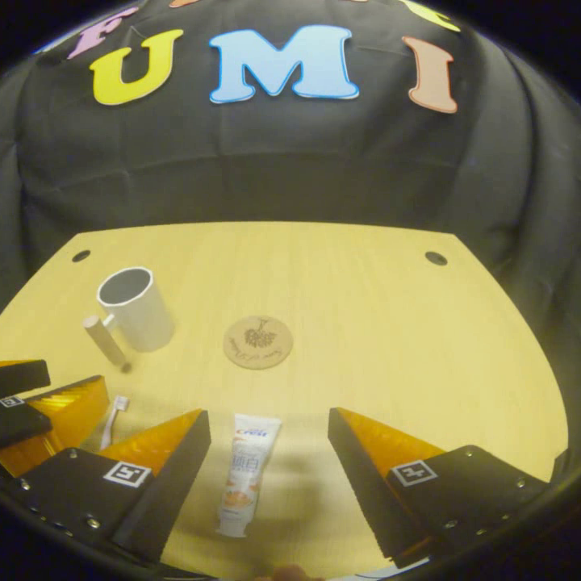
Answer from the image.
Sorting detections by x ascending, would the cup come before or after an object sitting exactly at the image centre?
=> before
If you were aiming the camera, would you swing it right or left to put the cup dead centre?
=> left
